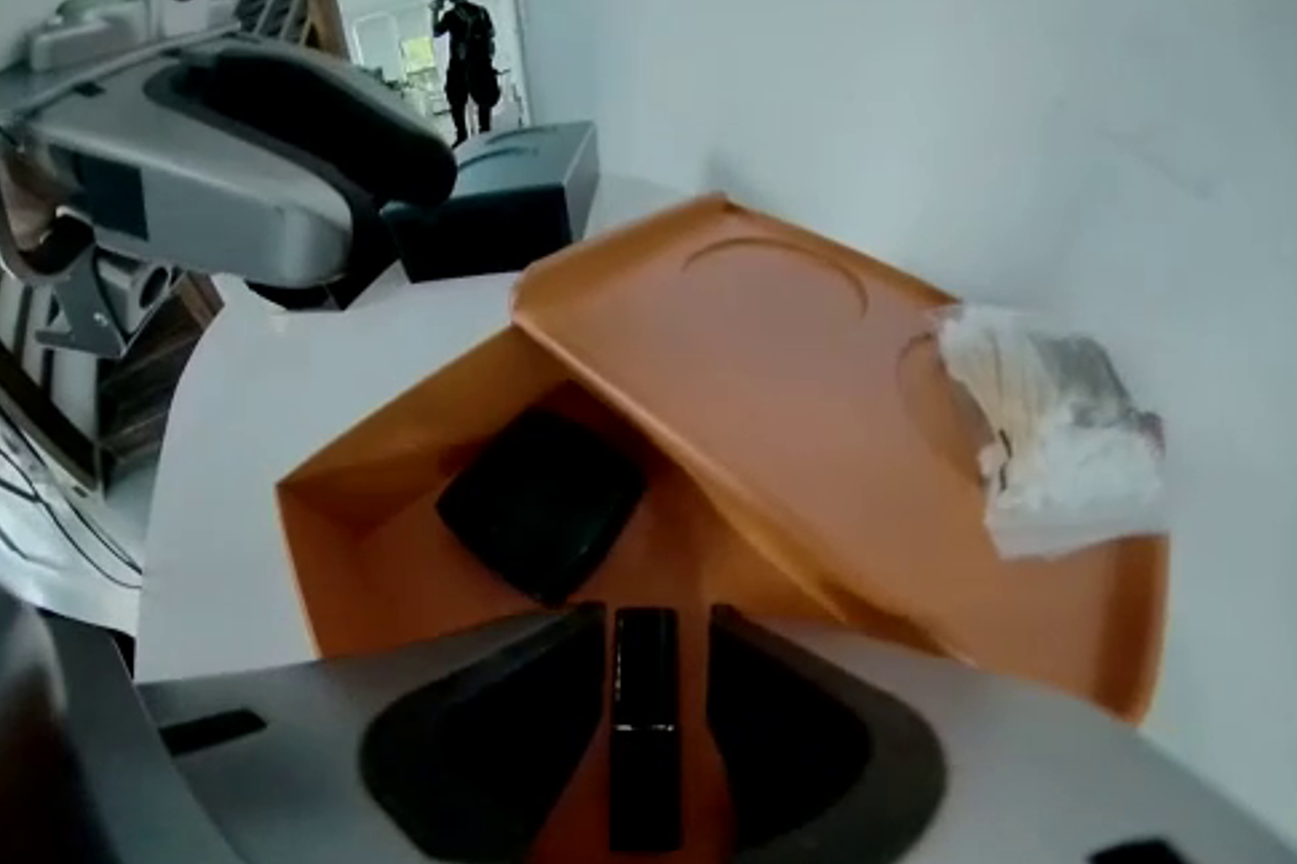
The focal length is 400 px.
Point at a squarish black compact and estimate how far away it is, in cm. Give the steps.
Location: (546, 498)
Opposite edges: (487, 568), (600, 436)
Size in the image = sqrt((600 - 487)**2 + (568 - 436)**2) = 174 px
Real size ~ 6.8 cm
Distance from the camera = focal length * real size / size in the image = 400 * 6.8 / 174 = 15.6 cm
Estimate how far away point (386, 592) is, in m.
0.145
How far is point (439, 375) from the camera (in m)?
0.150
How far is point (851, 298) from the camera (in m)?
0.159
